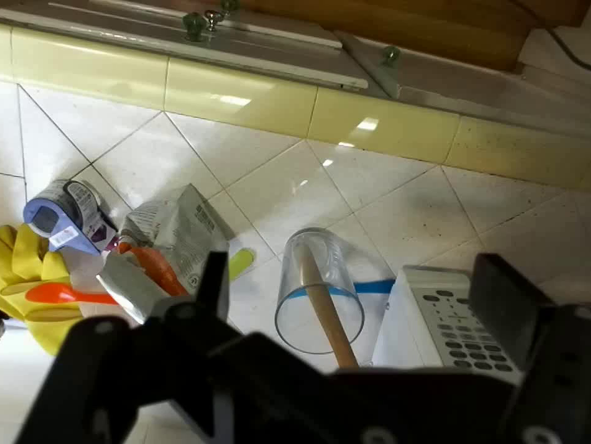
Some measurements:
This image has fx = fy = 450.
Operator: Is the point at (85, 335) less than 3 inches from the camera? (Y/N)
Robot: N.
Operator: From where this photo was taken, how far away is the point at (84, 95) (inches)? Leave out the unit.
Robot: 18.1
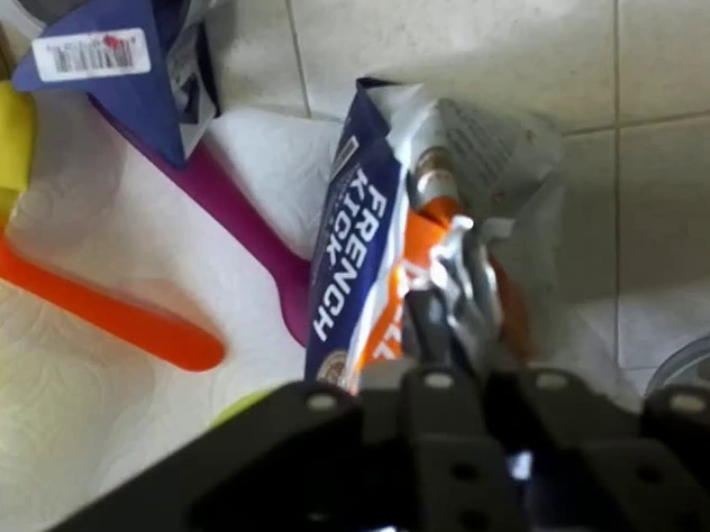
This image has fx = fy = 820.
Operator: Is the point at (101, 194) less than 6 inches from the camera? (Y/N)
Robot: N.
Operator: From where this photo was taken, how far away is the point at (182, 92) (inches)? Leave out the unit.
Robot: 10.2
